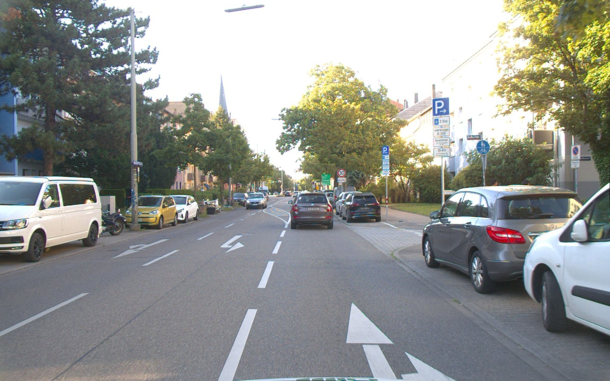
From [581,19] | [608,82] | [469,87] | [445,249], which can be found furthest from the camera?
[469,87]

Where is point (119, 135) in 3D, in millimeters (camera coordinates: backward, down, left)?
(-24357, -2373, 9057)

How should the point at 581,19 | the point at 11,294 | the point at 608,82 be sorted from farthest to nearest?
the point at 608,82 > the point at 11,294 > the point at 581,19

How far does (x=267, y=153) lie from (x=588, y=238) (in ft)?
246

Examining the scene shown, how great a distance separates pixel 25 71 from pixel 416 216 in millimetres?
20742

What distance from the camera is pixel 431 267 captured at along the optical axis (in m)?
10.5

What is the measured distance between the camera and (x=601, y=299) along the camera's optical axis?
4776mm

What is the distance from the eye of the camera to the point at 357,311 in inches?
264

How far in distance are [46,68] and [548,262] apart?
21.8 meters

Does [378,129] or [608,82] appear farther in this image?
[378,129]

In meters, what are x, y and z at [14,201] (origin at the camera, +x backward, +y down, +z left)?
(-13.48, 0.35, 7.76)

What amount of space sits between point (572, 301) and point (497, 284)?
2.75m

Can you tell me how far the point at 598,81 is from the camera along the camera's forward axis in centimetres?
1679

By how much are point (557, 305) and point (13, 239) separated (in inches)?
446

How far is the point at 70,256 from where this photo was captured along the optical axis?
13690 millimetres

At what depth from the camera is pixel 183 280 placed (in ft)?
29.6

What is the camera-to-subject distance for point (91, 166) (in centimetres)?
3622

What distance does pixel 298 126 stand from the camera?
158ft

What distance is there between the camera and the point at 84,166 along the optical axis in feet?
119

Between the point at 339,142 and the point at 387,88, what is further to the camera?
the point at 387,88

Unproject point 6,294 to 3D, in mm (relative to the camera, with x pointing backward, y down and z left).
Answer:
(-8428, 1680, 4983)

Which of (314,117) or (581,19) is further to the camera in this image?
(314,117)

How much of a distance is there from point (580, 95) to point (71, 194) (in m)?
20.4
